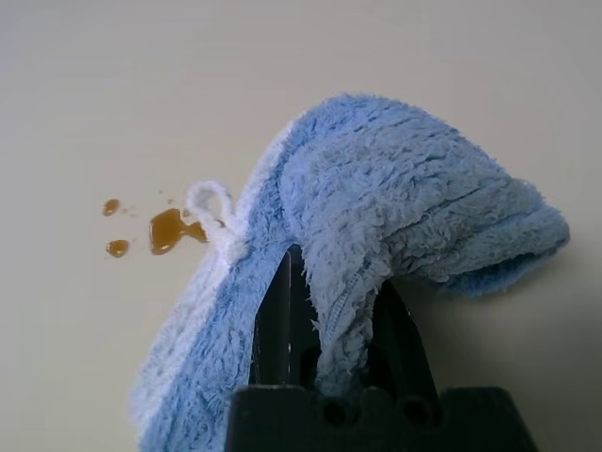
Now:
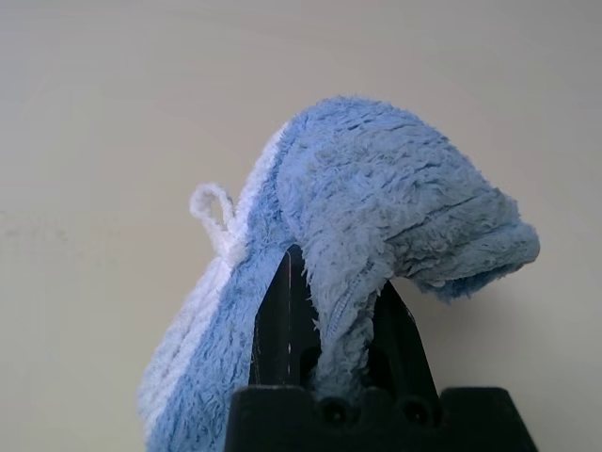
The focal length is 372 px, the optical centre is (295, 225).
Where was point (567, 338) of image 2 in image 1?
out of view
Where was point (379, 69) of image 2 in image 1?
out of view
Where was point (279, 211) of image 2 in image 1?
moved
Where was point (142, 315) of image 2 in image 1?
hidden
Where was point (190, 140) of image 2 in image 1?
[231, 81]
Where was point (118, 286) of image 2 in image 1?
[191, 272]
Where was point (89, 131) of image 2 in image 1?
[115, 112]
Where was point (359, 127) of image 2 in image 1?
moved
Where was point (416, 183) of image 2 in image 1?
moved
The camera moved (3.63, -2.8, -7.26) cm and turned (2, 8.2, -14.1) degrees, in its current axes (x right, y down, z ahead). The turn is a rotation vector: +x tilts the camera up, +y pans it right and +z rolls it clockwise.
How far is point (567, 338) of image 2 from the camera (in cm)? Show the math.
In image 1: out of view, so can't triangulate
Depth ~ 20.2 cm
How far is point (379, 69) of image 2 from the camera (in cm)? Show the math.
In image 1: out of view, so can't triangulate
Depth ~ 35.1 cm
